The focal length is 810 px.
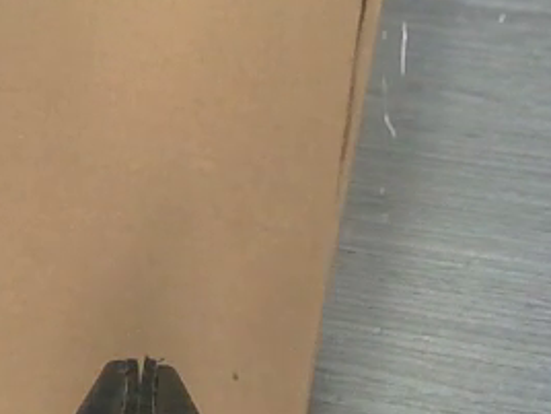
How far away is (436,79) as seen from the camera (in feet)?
0.951

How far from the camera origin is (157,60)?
205 mm

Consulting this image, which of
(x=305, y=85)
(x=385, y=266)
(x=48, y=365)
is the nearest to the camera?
(x=48, y=365)

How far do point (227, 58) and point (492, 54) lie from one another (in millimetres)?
120

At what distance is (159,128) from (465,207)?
0.425 feet

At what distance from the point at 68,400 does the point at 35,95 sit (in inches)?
3.02

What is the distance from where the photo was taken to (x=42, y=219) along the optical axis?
19.4cm

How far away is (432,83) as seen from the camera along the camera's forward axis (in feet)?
0.950

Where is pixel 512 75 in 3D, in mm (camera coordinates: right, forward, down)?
(79, 292, -44)

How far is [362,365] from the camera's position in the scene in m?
0.285

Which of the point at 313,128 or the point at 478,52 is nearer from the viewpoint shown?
the point at 313,128

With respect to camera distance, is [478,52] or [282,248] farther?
[478,52]

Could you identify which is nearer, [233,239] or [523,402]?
[233,239]

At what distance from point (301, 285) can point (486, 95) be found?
0.128 m

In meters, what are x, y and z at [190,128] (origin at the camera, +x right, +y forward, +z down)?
(-0.021, 0.201, -0.019)

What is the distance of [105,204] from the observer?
0.641ft

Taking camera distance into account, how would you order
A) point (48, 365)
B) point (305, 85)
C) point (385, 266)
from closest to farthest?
point (48, 365), point (305, 85), point (385, 266)

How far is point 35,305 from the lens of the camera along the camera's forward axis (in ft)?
0.620

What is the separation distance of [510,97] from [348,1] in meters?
0.099

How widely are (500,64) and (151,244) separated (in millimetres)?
154

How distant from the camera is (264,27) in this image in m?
0.209

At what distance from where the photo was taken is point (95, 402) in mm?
116

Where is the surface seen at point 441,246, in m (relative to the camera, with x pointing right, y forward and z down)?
(0.056, 0.288, 0.014)
